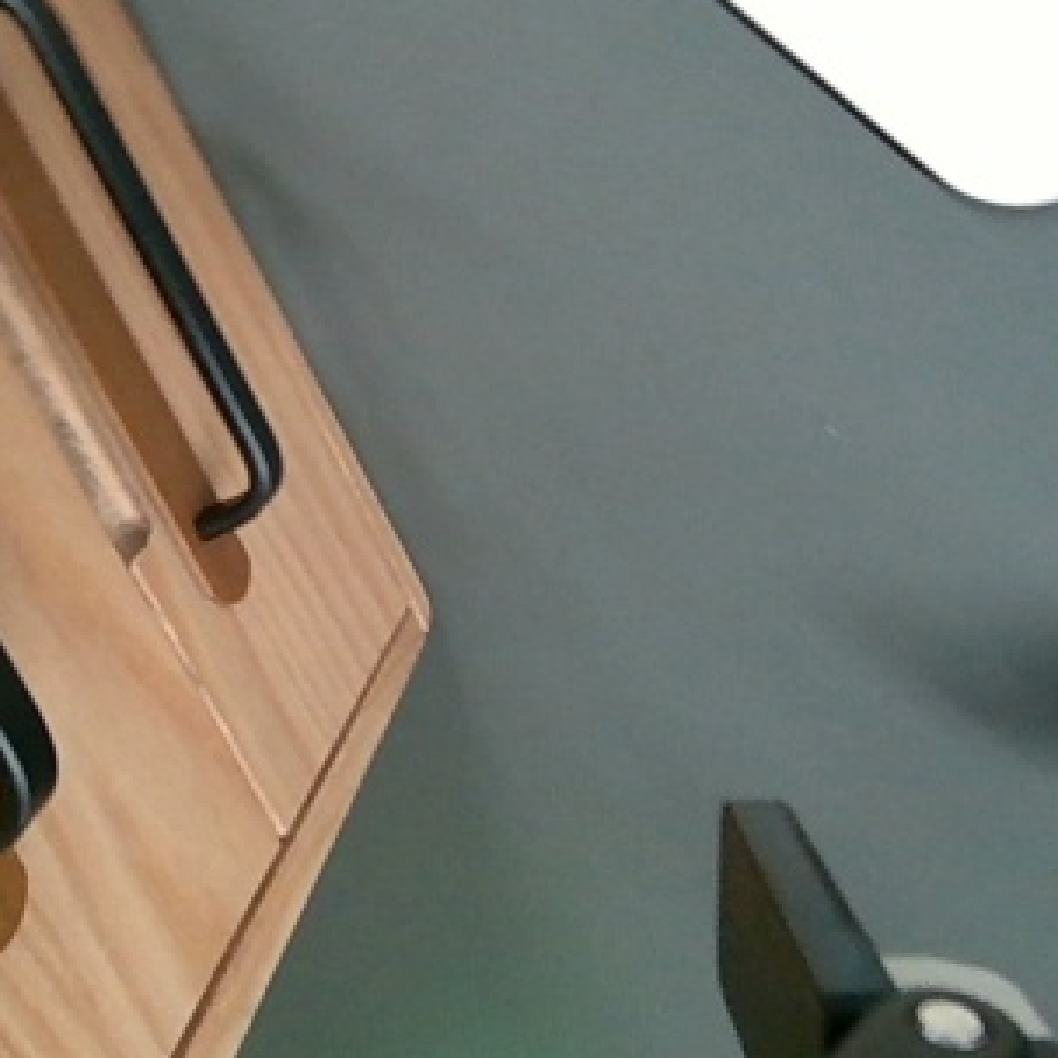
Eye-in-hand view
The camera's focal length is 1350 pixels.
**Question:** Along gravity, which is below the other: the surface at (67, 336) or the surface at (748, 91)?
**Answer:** the surface at (748, 91)

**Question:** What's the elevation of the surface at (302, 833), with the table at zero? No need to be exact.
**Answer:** ~6 inches

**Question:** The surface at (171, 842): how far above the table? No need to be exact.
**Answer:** ~8 inches

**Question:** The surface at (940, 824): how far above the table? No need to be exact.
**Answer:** ~0 inches

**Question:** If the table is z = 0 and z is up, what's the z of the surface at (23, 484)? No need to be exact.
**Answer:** ~8 inches

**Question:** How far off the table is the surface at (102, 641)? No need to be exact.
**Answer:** ~8 inches

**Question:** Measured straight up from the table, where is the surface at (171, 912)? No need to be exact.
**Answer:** ~9 inches

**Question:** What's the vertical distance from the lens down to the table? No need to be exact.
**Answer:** ~18 inches

